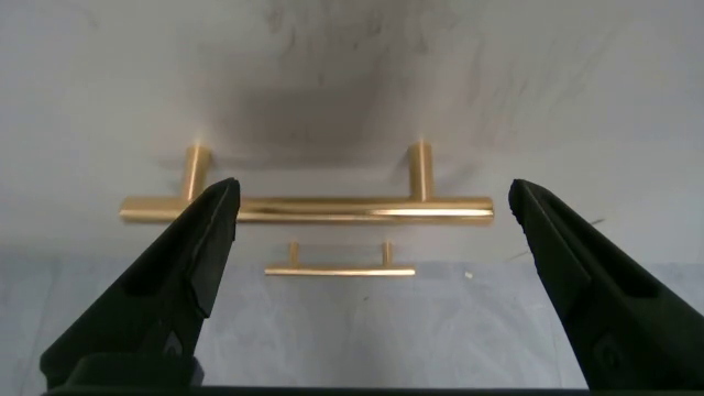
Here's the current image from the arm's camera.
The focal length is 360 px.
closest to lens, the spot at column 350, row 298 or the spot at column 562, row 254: The spot at column 562, row 254
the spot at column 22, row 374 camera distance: 0.545 meters
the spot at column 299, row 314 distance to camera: 0.549 meters
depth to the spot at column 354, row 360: 0.527 meters
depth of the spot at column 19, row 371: 0.547 meters
